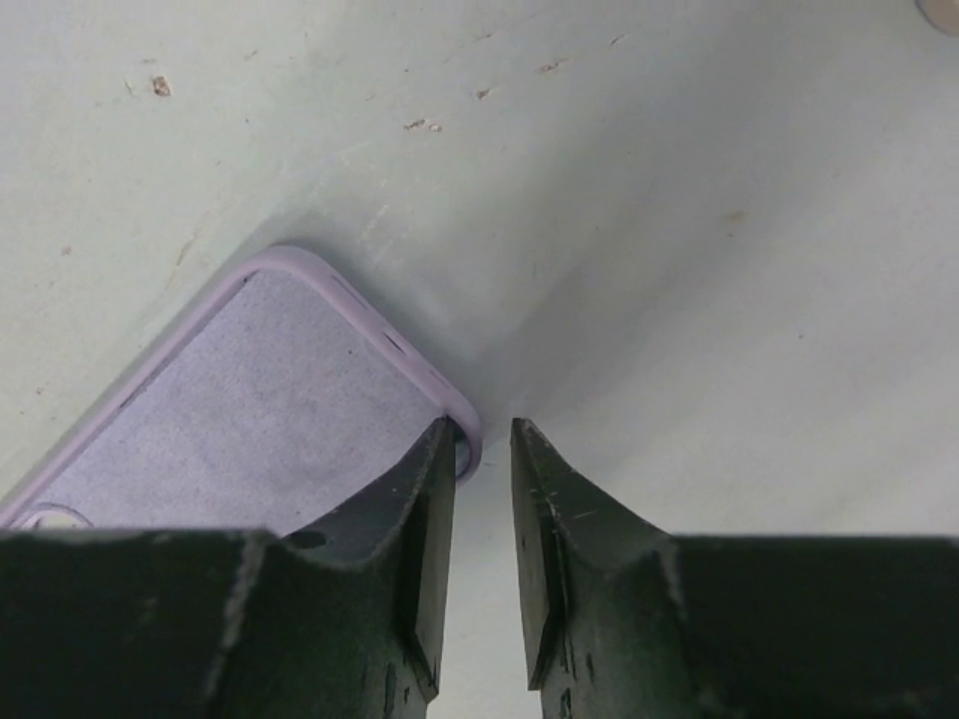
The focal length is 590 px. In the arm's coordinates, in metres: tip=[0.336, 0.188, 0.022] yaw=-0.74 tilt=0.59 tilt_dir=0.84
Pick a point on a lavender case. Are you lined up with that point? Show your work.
Lavender case: pixel (280, 397)
Spot straight below the gripper: (482, 419)
Offset right in the image ≈ -0.053 m
Offset up in the image ≈ 0.006 m
Image right, in the arm's axes = (cos(yaw), sin(yaw)) = (cos(-0.74), sin(-0.74)) = (0.738, -0.674)
Image up, in the arm's axes = (-sin(yaw), cos(yaw)) = (0.674, 0.738)
Move = offset right * image right + offset up * image up = -0.053 * (0.738, -0.674) + 0.006 * (0.674, 0.738) = (-0.035, 0.040) m
New position = tip + move = (0.336, 0.188) + (-0.035, 0.040) = (0.301, 0.228) m
Distance to move = sqrt((-0.035)^2 + 0.040^2) = 0.053 m
Lined up (within 0.02 m)? 0.053 >= 0.02, so no
